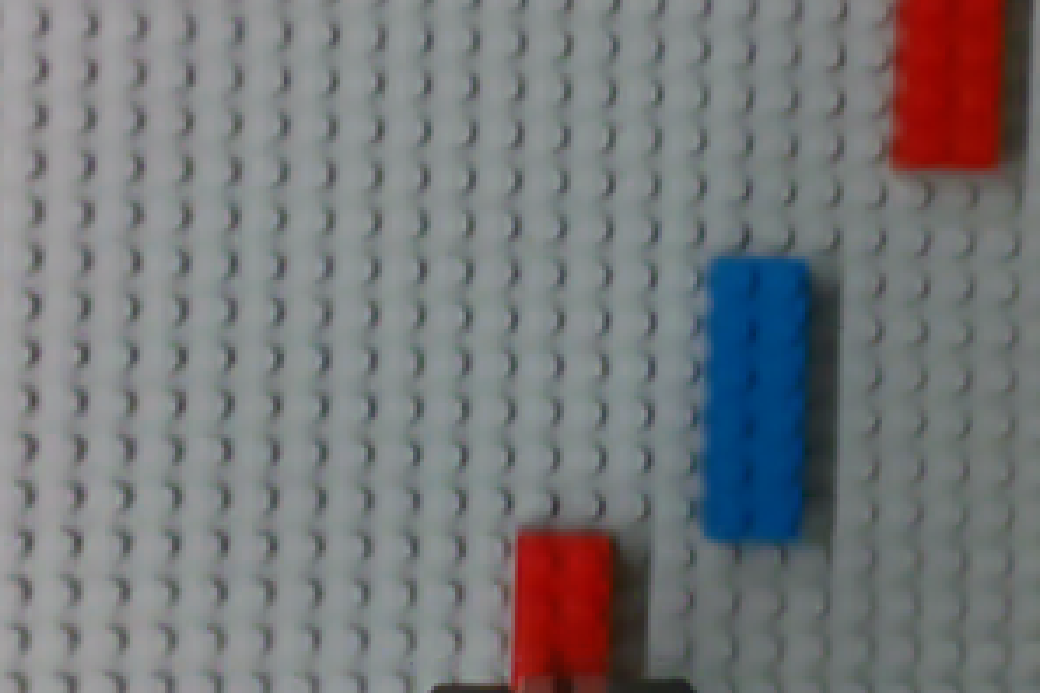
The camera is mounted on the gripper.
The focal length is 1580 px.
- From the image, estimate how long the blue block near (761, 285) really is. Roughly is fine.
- About 5 cm.
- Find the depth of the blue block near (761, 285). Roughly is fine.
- About 26 cm.
